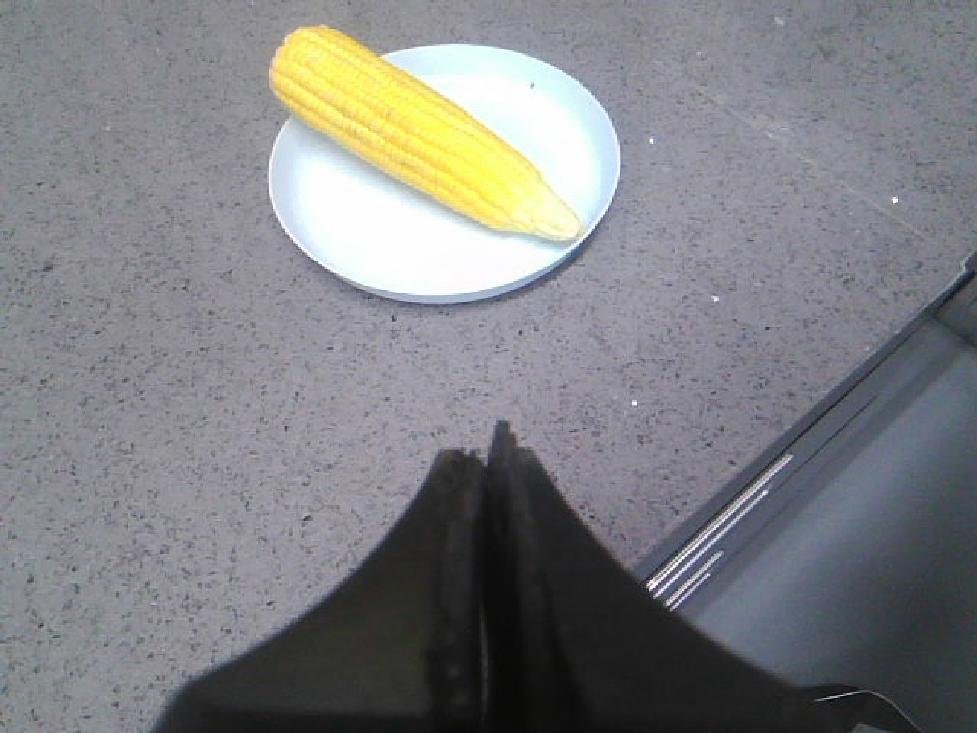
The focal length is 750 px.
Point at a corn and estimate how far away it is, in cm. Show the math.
Position in the image: (347, 92)
Endpoints: (278, 49), (579, 235)
Size in pixels = sqrt((579 - 278)^2 + (235 - 49)^2) = 354 px
True size: about 17.8 cm
Distance from the camera = focal length * true size / size in pixels = 750 * 17.8 / 354 = 37.7 cm
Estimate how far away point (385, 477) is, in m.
0.316
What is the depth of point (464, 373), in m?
0.342
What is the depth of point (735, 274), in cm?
36.9
